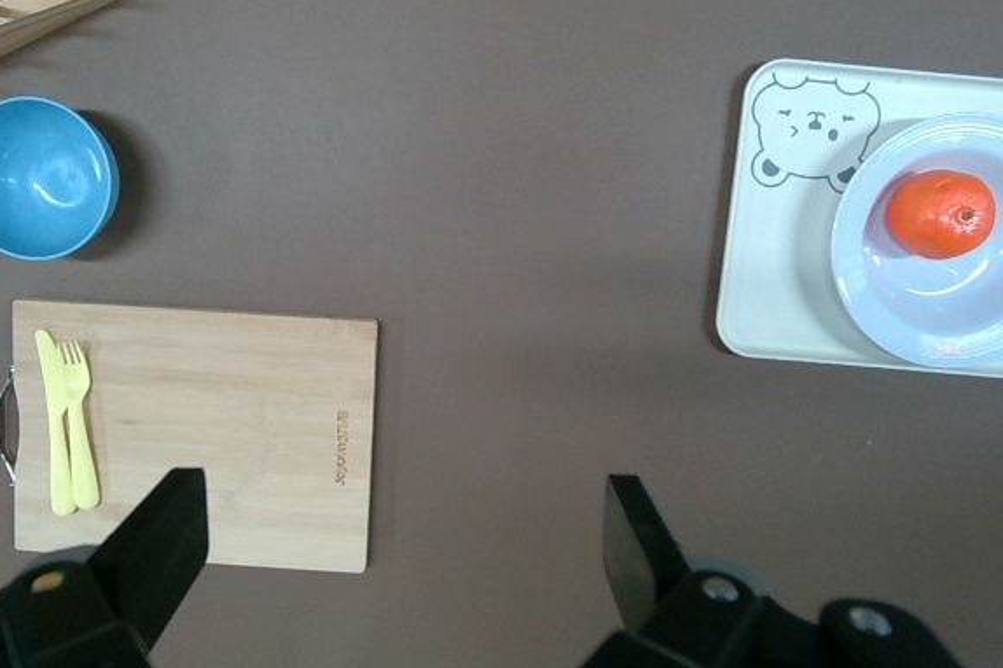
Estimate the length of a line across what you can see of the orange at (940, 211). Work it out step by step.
True span: about 7.3 cm
Edge pixels: (940, 170), (940, 257)
Span in the image = 257 - 170 = 87 px
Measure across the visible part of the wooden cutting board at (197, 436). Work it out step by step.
True span: about 32.4 cm
Edge pixels: (20, 426), (370, 446)
Span in the image = sqrt((370 - 20)^2 + (446 - 426)^2) = 351 px
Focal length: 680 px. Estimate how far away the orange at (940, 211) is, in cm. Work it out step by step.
Depth = focal length * true span / span in the image = 680 * 7.3 / 87 = 57.1 cm
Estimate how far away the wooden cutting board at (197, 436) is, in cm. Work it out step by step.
Depth = focal length * true span / span in the image = 680 * 32.4 / 351 = 62.8 cm
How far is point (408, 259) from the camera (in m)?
0.612
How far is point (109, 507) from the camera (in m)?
0.624
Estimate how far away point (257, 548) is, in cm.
62.6
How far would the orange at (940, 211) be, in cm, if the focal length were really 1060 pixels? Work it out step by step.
Depth = focal length * true span / span in the image = 1060 * 7.3 / 87 = 88.9 cm
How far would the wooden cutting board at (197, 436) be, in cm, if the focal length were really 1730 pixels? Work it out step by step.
Depth = focal length * true span / span in the image = 1730 * 32.4 / 351 = 159.7 cm
